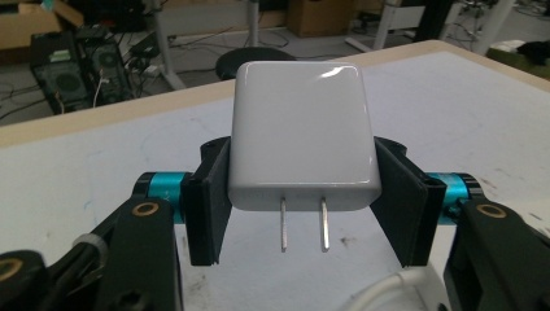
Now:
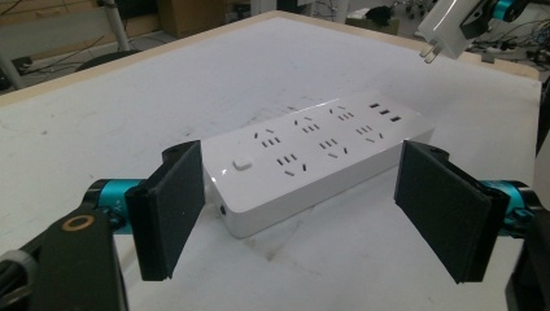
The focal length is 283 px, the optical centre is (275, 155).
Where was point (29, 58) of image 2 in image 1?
[175, 35]
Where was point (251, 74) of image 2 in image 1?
[428, 122]
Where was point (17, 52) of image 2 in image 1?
[171, 31]
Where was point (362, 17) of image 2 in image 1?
[511, 50]
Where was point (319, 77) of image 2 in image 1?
[513, 145]
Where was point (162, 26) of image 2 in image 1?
[287, 23]
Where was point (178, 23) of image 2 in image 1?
[303, 23]
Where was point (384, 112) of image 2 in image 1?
out of view
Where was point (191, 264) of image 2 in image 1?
out of view
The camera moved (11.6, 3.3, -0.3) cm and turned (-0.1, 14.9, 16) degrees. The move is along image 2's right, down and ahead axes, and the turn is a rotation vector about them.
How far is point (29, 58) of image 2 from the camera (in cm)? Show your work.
Same point in image 1: (175, 35)
Lens distortion: small
Corrected for the turn = (175, 35) rotated by (0.1, -14.9, -16) degrees = (46, 64)
Shift in x = 46 - 29 = 17 px
Pixels from centre = 46 - 275 = -229 px
Depth = (focal length * move right - pixels from centre * move ahead) / shift = (283 * 11.6 - (-229) * (-0.3)) / 17 = (3282.8 - 68.7) / 17 = 3214.1 / 17 = 189.1 cm
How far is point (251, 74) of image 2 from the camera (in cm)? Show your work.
Same point in image 1: (428, 122)
Lens distortion: small
Corrected for the turn = (428, 122) rotated by (0.1, -14.9, -16) degrees = (331, 97)
Shift in x = 331 - 251 = 80 px
Pixels from centre = 331 - 275 = 56 px
Depth = (focal length * move right - pixels from centre * move ahead) / shift = (283 * 11.6 - 56 * (-0.3)) / 80 = (3282.8 - (-16.8)) / 80 = 3299.6 / 80 = 41.2 cm
